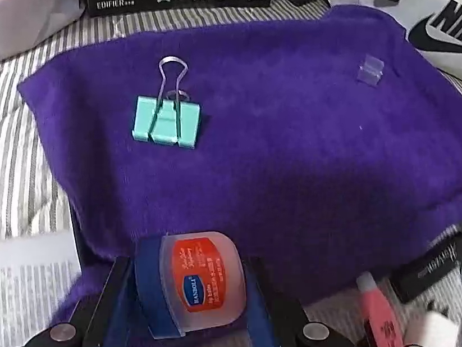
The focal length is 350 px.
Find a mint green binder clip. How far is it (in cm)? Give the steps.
Location: (166, 119)
Endpoints: (139, 96), (198, 105)
Span in the image = sqrt((198 - 139)^2 + (105 - 96)^2) = 60 px
Actual span ≈ 3.9 cm
Depth = focal length * actual span / span in the image = 350 * 3.9 / 60 = 22.8 cm
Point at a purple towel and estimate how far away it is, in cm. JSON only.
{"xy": [328, 175], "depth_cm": 21.5}
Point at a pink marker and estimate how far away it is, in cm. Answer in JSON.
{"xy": [382, 327], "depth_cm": 14.0}
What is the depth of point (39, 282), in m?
0.169
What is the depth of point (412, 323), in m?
0.152
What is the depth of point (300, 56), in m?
0.286
